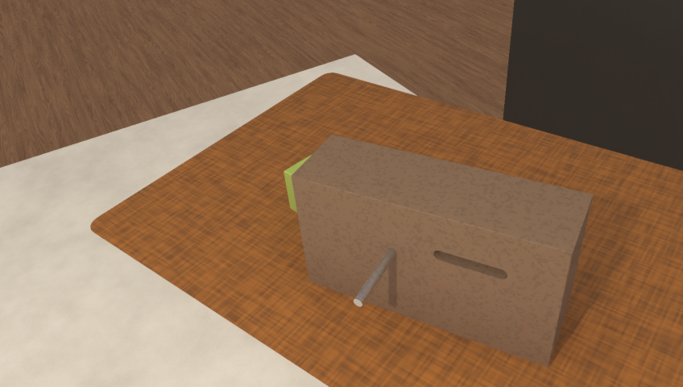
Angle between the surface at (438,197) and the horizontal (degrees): 0 deg
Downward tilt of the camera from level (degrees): 38 deg
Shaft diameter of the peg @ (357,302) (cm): 0.7 centimeters
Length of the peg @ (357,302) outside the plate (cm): 5.3 centimeters
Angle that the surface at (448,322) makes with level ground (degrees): 90 deg
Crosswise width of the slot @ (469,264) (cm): 0.9 centimeters
